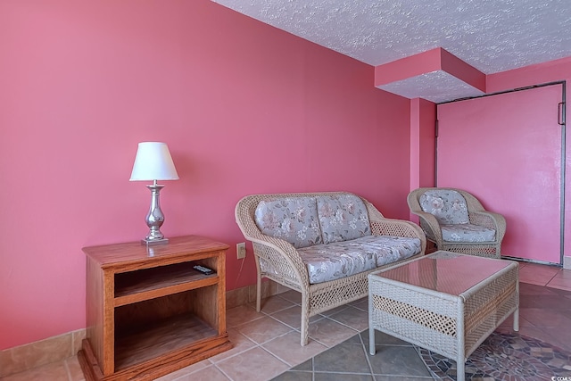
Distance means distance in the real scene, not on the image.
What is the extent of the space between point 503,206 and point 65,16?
4.45 meters

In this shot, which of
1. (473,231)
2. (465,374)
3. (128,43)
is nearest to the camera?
(465,374)

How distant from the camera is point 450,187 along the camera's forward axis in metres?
4.20

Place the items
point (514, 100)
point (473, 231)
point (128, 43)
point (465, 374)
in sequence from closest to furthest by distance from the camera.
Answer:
point (465, 374) → point (128, 43) → point (473, 231) → point (514, 100)

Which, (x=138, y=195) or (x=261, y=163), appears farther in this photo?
(x=261, y=163)

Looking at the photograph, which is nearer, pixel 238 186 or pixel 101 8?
pixel 101 8

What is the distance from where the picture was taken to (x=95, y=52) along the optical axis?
71.1 inches

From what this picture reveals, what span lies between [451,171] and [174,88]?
3.63 meters

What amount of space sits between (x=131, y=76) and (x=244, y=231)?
118 cm

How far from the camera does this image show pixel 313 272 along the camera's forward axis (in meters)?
1.88

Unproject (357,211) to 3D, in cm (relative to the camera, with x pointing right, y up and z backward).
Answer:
(65, -18, -292)

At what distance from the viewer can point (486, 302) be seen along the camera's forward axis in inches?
63.7

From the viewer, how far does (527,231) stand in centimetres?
368

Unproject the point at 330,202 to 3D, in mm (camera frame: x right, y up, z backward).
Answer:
(386, -107, -2770)

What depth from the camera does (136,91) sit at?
1951 millimetres

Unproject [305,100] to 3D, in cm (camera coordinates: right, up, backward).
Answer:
(18, 80, -288)

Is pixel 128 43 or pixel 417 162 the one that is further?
pixel 417 162

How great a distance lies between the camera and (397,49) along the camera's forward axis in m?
3.11

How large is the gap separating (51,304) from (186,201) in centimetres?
91

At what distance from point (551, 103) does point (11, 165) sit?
469 cm

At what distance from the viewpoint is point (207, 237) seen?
2.17m

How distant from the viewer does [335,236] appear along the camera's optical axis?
266 cm

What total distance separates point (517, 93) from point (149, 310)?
431 centimetres
